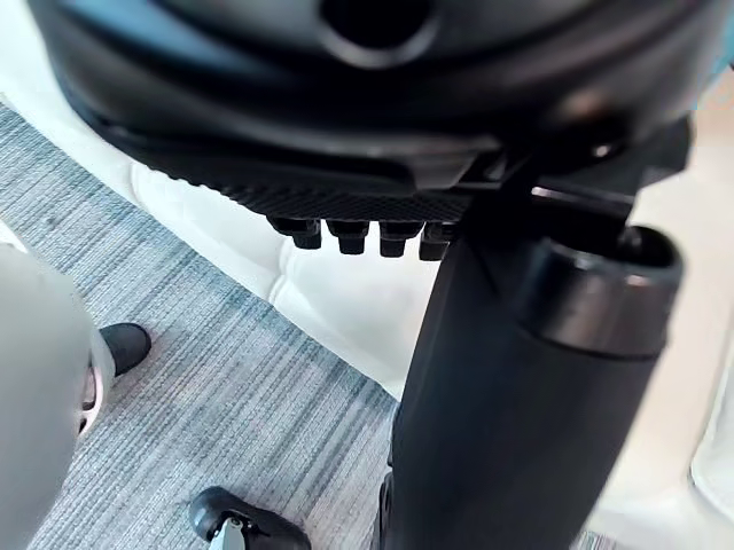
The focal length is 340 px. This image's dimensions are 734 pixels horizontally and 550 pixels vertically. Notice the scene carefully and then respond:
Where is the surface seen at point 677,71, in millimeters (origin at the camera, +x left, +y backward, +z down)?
(-38, -43, -28)

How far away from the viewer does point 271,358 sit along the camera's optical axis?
585mm

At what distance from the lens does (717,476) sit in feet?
0.873

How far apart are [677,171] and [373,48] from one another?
49mm

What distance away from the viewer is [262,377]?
0.578 m

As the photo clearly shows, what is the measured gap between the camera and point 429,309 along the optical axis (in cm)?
6.8

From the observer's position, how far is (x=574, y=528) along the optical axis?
5.9 centimetres

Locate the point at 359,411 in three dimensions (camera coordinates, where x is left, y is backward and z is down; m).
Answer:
(0.040, -0.626, 0.220)

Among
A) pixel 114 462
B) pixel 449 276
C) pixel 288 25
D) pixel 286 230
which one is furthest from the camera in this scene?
pixel 114 462

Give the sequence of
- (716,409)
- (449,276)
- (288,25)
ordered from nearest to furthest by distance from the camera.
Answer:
(288,25), (449,276), (716,409)

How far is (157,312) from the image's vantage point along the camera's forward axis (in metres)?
0.541

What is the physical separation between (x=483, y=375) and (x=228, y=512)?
1.887ft

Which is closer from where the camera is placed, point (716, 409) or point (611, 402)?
point (611, 402)

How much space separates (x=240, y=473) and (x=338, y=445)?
0.164 m

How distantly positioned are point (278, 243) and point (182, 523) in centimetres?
48.9

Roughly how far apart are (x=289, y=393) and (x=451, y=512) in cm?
57.2

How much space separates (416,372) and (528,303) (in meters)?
0.029

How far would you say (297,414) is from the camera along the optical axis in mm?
589

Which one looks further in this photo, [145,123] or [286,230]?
[286,230]

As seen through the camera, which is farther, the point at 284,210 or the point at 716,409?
the point at 716,409

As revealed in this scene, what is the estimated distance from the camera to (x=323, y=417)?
603mm

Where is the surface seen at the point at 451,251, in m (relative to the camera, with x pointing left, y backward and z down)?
(-0.013, -0.062, -0.007)

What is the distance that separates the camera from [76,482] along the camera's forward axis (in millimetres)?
482
